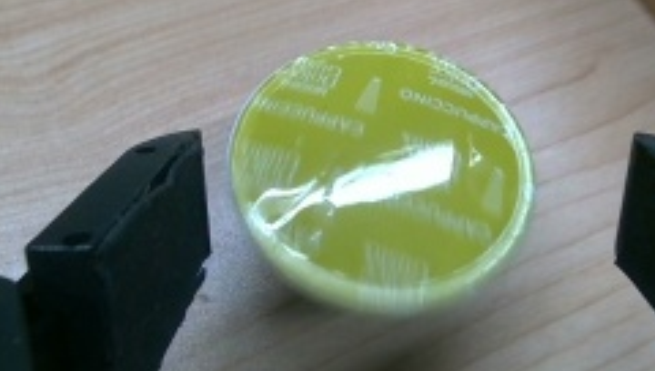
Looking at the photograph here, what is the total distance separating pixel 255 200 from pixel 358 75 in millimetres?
31

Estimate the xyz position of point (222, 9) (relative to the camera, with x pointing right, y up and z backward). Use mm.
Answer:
(-29, 48, -161)

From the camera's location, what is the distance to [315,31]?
0.16 meters

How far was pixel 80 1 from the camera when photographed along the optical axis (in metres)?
0.16

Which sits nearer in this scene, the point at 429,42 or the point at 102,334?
the point at 102,334

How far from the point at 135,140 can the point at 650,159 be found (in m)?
0.11

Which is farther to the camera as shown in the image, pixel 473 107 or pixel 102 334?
pixel 473 107

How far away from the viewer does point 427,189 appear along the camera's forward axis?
0.10 m

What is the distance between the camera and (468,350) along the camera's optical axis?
0.413 ft

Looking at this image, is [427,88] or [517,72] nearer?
[427,88]

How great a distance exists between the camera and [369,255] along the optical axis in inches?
3.67

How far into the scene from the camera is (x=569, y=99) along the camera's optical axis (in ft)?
0.52

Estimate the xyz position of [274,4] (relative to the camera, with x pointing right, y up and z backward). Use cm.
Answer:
(-1.5, 5.1, -16.3)

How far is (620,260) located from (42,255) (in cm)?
8.4

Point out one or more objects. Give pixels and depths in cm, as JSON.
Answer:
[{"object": "yellow-green foil lid", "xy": [380, 178], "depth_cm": 9.9}]

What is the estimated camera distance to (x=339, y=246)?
94 mm

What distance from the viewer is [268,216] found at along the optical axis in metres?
0.10

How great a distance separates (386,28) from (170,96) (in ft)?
0.20
